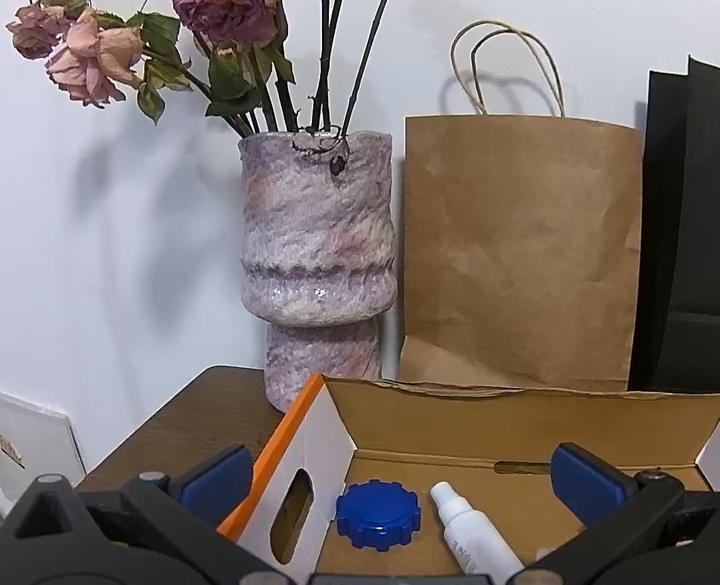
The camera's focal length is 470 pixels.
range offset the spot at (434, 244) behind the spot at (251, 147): 6.0 centimeters.
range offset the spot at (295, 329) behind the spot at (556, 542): 13.0 centimeters.
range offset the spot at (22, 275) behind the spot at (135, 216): 8.3 centimeters.
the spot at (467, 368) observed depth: 39.4 centimeters.
